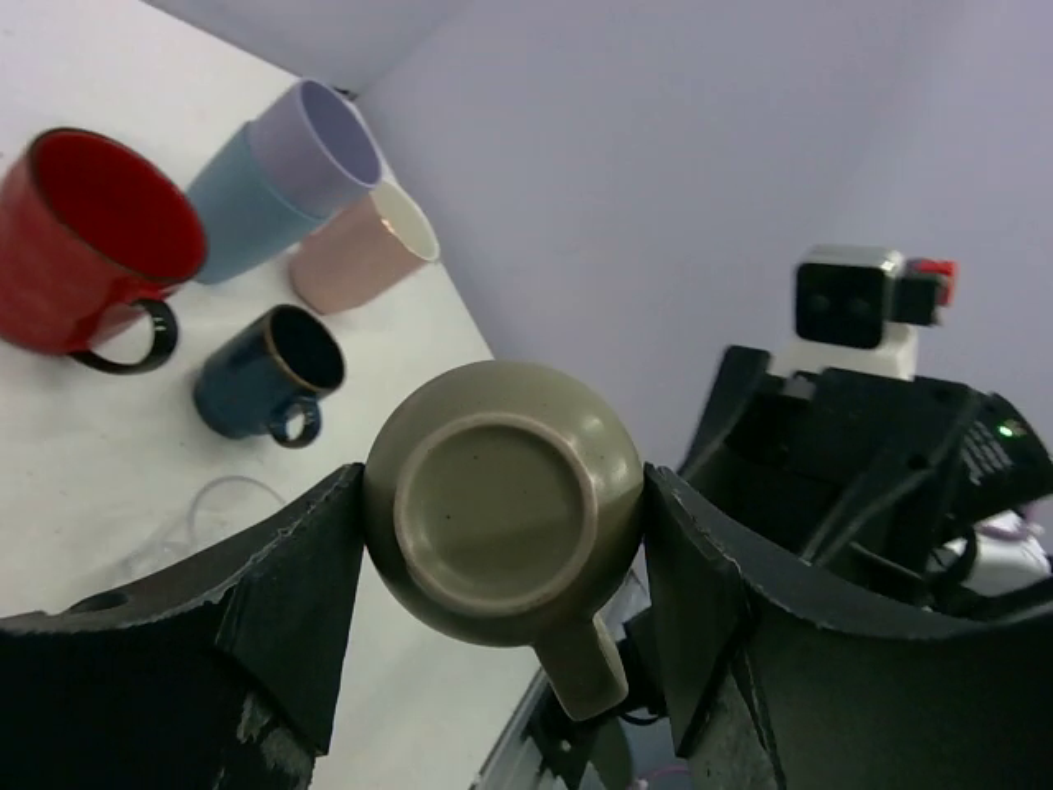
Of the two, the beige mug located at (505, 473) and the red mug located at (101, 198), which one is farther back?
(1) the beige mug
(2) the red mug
(2)

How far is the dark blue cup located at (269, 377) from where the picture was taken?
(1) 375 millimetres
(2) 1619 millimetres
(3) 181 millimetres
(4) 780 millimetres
(1)

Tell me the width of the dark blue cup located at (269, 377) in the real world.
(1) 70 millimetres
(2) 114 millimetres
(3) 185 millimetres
(1)

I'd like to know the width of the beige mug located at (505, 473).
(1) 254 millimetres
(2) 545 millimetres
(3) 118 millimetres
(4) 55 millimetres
(4)

